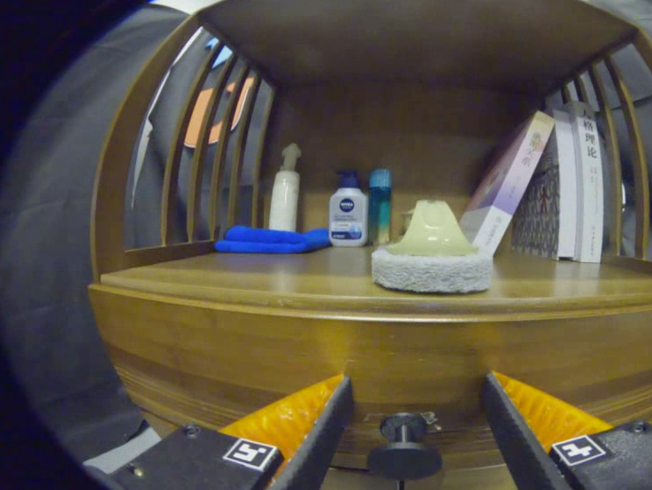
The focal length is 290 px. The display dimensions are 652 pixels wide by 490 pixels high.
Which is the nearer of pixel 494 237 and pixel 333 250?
pixel 494 237

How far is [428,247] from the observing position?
0.479 ft

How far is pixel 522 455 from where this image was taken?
0.173 ft

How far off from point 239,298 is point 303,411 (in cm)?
7.7

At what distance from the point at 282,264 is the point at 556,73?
0.522 m

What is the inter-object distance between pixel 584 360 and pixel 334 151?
484 millimetres

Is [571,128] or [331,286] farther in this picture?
[571,128]

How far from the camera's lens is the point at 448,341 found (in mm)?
119

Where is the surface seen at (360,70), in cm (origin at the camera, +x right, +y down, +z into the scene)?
(2.8, -35.9, 41.7)

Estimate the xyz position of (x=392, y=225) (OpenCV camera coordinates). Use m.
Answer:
(0.108, -0.037, 0.459)

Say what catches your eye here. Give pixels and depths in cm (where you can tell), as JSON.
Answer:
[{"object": "bench", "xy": [284, 281], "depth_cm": 18.4}, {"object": "dark round drawer knob", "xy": [404, 441]}, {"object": "pale handle", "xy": [432, 232], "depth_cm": 15.2}]

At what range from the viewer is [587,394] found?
9.5 cm

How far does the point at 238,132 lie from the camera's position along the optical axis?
411 mm

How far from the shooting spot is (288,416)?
0.099 meters

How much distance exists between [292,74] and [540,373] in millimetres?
590

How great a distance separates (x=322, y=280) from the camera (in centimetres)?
18.3

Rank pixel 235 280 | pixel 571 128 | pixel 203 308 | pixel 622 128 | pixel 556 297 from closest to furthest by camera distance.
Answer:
1. pixel 556 297
2. pixel 203 308
3. pixel 235 280
4. pixel 571 128
5. pixel 622 128

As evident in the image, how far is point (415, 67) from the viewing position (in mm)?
382
